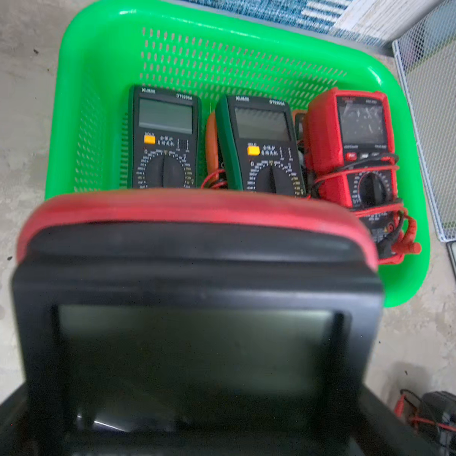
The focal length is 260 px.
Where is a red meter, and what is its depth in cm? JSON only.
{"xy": [352, 150], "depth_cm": 24.4}
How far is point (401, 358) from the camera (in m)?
0.352
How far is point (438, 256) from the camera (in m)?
0.399
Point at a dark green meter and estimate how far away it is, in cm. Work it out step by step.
Location: (165, 138)
Edges: (132, 137), (197, 137)
Size in pixels = 197 - 132 = 65 px
Real size ≈ 7.2 cm
Depth = focal length * real size / size in pixels = 260 * 7.2 / 65 = 28.8 cm
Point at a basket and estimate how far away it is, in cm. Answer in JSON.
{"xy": [64, 99], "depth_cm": 19.9}
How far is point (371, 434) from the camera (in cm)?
6.2
